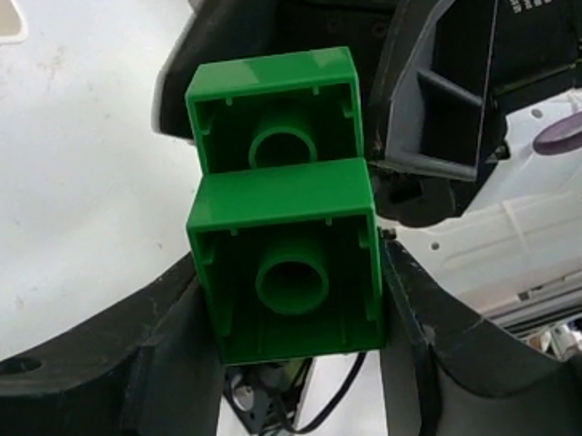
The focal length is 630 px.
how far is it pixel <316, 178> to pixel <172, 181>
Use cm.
Somewhere around 43.6 cm.

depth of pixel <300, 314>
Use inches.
It's 5.3 in away.

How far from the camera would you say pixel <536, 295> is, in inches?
It's roughly 31.1 in from the lens.

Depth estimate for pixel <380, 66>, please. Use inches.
The depth is 5.6 in.

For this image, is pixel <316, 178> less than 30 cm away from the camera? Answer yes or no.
Yes

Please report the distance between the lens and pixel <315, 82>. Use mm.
Maybe 116 mm.

